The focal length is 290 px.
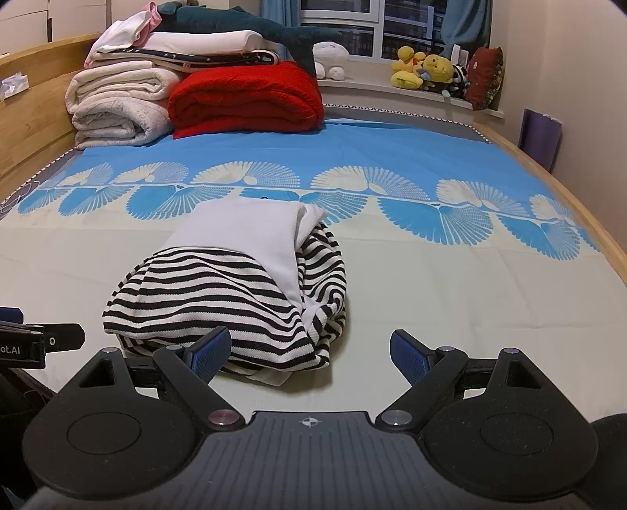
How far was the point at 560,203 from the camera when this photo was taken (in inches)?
25.77

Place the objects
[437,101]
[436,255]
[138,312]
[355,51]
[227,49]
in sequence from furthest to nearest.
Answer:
[355,51] → [437,101] → [227,49] → [436,255] → [138,312]

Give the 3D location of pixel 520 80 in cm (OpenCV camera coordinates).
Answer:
(106.5, -93.3, 98.5)

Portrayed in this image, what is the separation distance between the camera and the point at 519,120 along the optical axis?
1086 mm

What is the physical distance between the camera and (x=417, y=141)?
955 mm

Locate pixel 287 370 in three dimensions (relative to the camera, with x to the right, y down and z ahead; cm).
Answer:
(-2.3, 10.1, 26.6)

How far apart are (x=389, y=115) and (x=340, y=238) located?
3.363ft

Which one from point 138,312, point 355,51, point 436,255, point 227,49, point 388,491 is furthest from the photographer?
point 355,51

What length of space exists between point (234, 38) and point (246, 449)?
1184 millimetres

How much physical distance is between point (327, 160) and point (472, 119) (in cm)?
105.3

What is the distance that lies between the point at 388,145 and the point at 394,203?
39.7 centimetres

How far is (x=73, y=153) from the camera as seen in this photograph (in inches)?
36.65

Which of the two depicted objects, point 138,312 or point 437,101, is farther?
point 437,101

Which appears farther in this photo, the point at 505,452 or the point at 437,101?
the point at 437,101

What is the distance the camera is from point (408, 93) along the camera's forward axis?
1241 mm

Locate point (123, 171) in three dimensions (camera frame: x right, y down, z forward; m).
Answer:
(-0.594, -0.292, 0.756)

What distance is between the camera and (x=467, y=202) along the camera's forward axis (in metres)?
0.622

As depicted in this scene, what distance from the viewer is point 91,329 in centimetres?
32.8

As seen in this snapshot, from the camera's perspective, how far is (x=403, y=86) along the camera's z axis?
1.229 metres

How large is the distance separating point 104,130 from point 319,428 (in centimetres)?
137.8

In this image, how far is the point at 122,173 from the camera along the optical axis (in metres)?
0.745

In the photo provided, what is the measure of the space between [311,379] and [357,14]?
236.2cm
